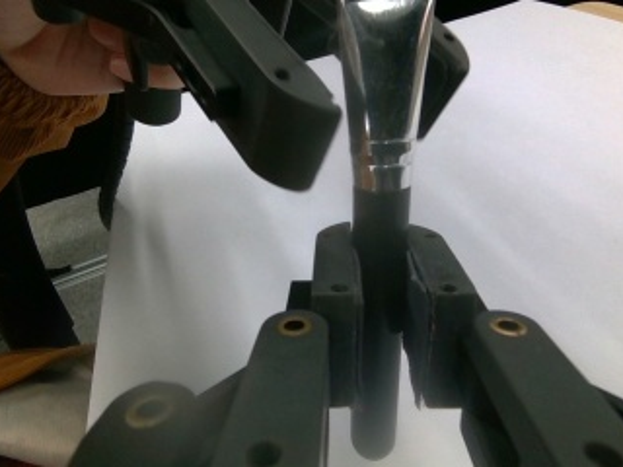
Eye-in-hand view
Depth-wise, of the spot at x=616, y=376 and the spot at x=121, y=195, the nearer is the spot at x=616, y=376.
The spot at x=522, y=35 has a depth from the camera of 41.9 cm.
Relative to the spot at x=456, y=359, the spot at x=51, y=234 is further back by 145.0 cm.
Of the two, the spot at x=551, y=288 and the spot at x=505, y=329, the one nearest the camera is the spot at x=505, y=329.
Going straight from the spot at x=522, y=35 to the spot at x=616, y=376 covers 38.0 cm.
